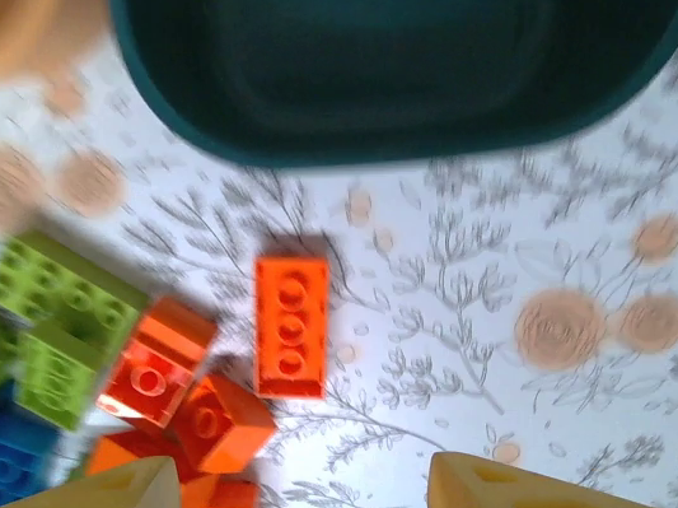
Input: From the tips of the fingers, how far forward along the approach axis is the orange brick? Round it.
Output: 12 cm
